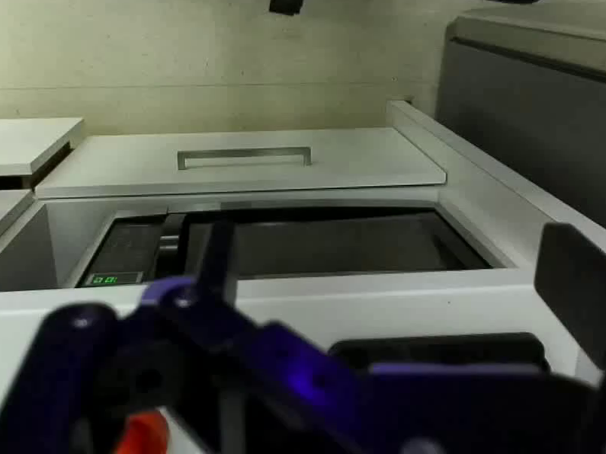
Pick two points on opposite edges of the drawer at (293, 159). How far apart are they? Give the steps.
True span: about 67.3 cm
Edges: (56, 167), (425, 155)
Span in pixels = sqrt((425 - 56)^2 + (167 - 155)^2) = 369 px
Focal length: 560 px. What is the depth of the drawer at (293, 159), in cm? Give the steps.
Depth = focal length * true span / span in pixels = 560 * 67.3 / 369 = 102.1 cm
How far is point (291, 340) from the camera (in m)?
0.095
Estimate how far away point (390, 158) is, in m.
1.030
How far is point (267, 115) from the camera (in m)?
1.312
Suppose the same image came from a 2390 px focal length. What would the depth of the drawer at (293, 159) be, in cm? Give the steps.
Depth = focal length * true span / span in pixels = 2390 * 67.3 / 369 = 435.9 cm
